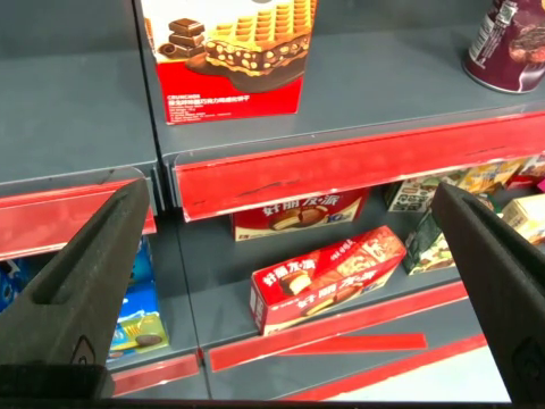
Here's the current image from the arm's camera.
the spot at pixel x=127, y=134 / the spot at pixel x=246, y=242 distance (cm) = 30.4
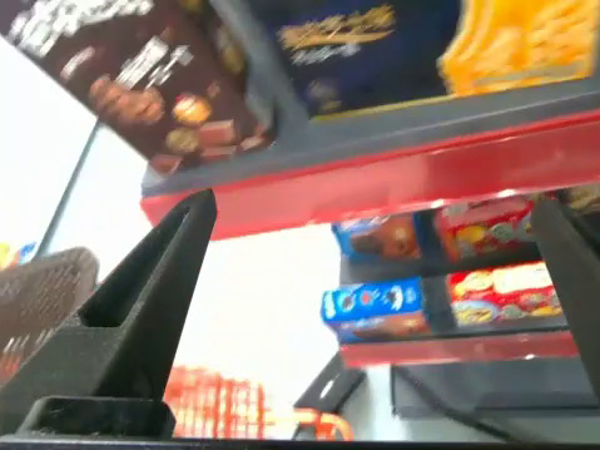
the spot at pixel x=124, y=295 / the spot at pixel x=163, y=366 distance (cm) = 1.9
